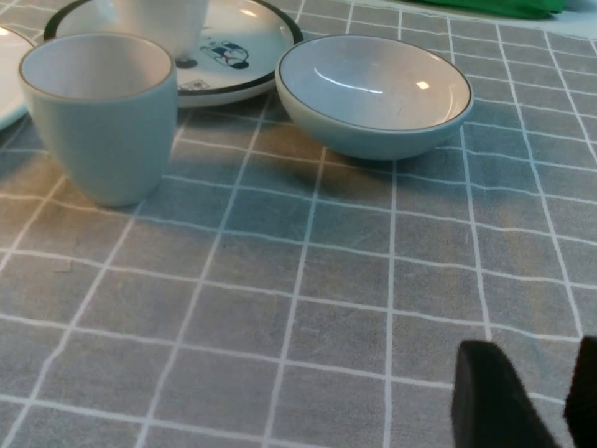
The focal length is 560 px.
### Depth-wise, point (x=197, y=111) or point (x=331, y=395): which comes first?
Point (x=331, y=395)

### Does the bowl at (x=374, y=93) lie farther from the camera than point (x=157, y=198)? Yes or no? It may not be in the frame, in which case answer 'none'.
Yes

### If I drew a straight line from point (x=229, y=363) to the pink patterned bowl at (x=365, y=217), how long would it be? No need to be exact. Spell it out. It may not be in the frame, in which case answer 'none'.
none

